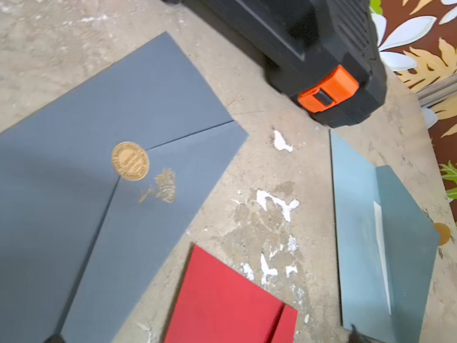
- gripper aperture needed for the round seal at [129, 157]?
- ~0.9 inches.
- In this picture, how far from the camera is the round seal at [129, 157]?
- ~7.7 inches.
- Estimate the distance from the camera to the envelope at [33, 242].
- ~5.9 inches.
